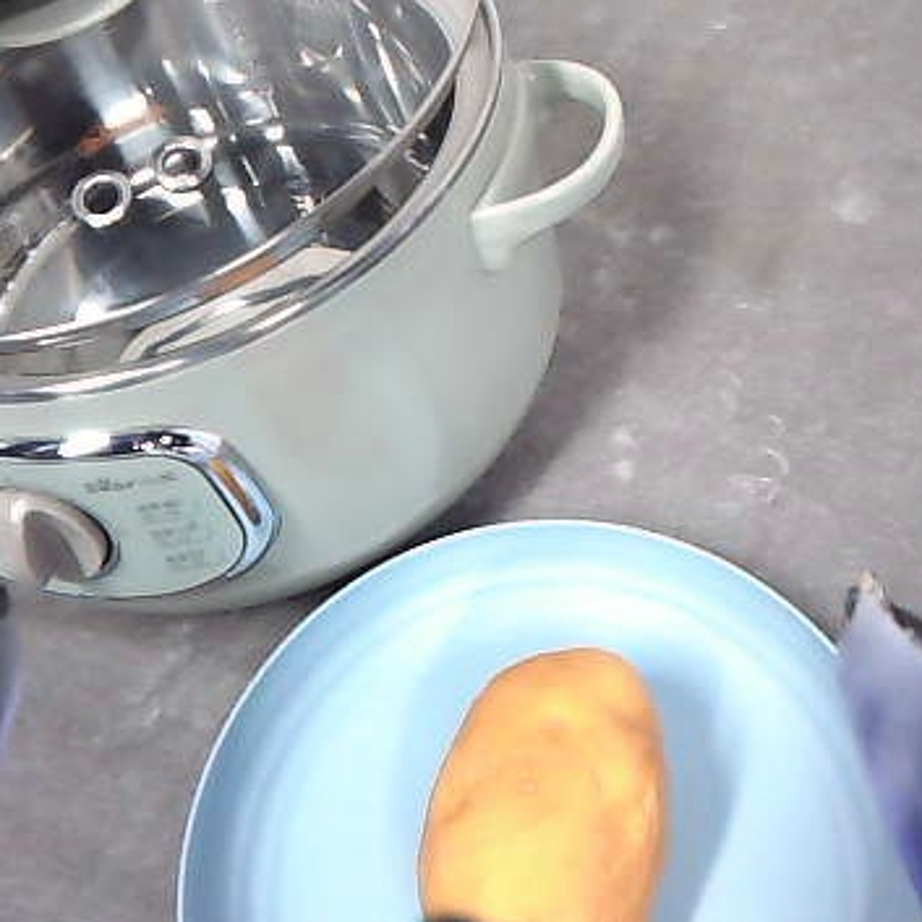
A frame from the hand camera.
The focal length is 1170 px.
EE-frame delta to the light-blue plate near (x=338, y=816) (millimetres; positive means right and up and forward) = (-28, -174, 168)
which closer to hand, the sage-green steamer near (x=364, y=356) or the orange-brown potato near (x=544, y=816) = orange-brown potato
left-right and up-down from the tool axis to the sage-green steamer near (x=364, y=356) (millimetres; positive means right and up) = (-19, -37)
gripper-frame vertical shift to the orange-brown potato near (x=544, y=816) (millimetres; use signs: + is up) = -126
